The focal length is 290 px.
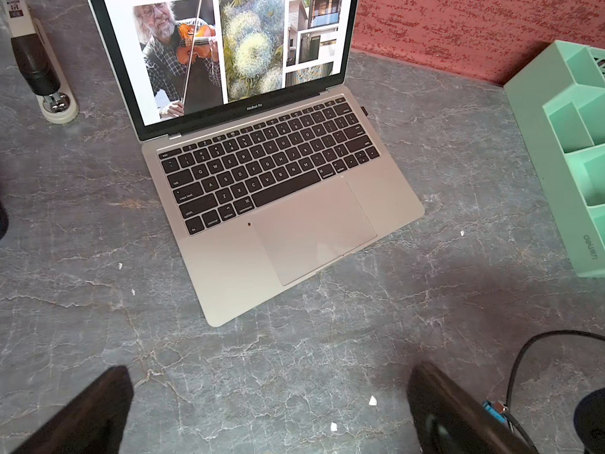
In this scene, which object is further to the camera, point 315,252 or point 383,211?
point 383,211

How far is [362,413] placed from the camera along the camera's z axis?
1.020 ft

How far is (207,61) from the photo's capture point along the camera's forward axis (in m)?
0.31

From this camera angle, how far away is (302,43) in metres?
0.36

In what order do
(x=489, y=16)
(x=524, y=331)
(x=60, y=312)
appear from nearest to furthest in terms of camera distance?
1. (x=60, y=312)
2. (x=524, y=331)
3. (x=489, y=16)

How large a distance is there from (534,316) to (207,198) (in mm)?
436

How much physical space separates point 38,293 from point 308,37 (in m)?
0.40

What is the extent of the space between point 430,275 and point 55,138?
1.545ft

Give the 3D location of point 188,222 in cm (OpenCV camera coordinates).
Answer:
(-12.7, -0.5, 31.0)

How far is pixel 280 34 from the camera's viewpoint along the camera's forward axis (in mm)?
335

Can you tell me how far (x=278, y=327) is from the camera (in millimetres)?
312

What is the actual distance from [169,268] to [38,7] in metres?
0.39

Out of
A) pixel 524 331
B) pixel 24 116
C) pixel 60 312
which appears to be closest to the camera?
pixel 60 312

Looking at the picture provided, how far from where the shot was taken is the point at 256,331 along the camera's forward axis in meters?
0.30

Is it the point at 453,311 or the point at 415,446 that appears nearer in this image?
the point at 415,446

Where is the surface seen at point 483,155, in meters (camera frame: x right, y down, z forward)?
(0.281, -0.107, 0.488)

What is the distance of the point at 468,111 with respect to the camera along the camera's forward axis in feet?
1.69

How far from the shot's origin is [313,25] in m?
0.35

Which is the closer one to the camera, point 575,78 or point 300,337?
point 300,337

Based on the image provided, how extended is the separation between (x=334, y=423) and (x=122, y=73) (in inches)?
15.18

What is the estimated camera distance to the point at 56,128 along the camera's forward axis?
0.992ft

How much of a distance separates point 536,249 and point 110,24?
578 millimetres

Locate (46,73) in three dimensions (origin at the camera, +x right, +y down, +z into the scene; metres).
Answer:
(-0.260, -0.146, 0.262)
